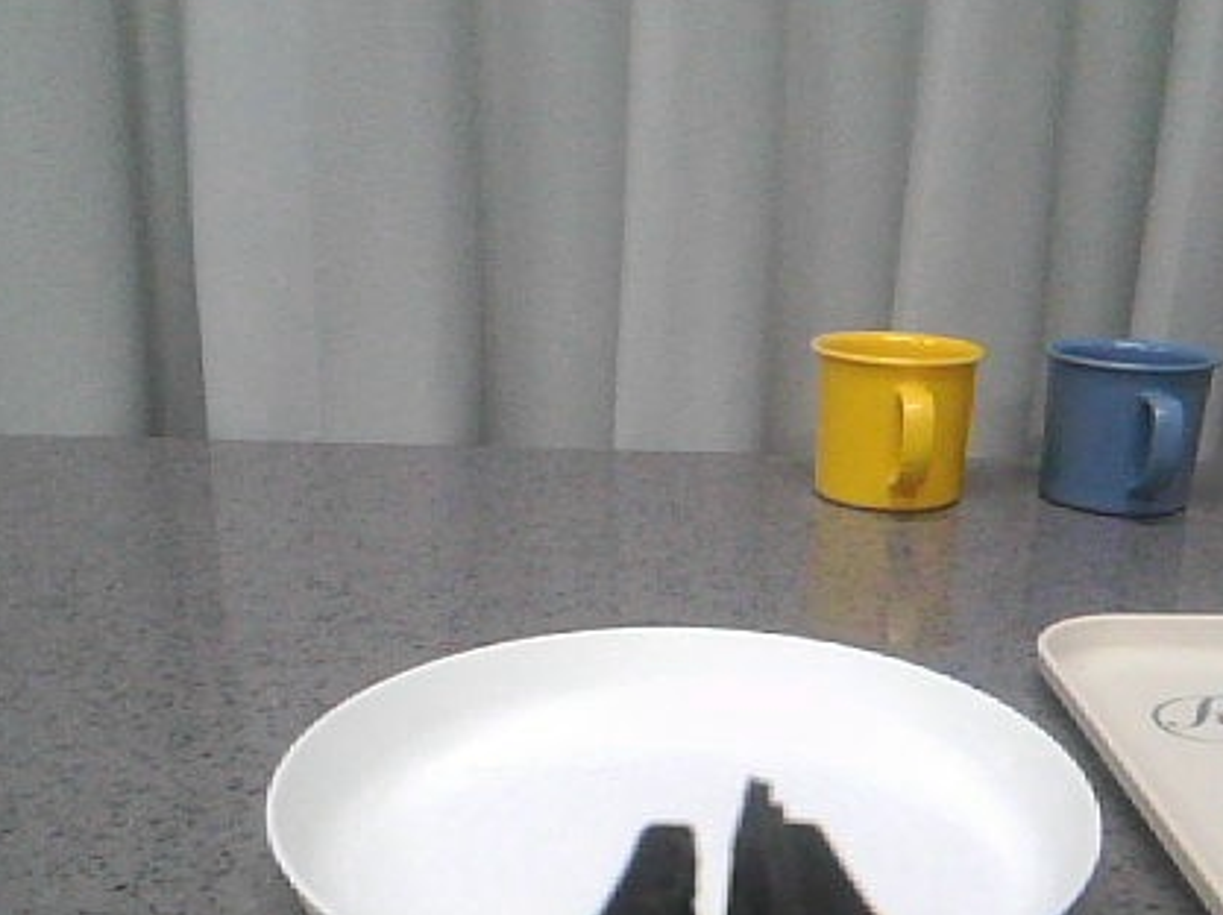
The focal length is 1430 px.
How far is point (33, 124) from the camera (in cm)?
64.3
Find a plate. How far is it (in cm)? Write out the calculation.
Location: (458, 810)
Edge pixels: (275, 850), (1094, 799)
Apparent span = sqrt((1094 - 275)^2 + (850 - 799)^2) = 821 px
True span: about 17.9 cm
Depth = focal length * true span / apparent span = 1430 * 17.9 / 821 = 31.2 cm
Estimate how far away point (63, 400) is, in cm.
68.7
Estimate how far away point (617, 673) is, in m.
0.410
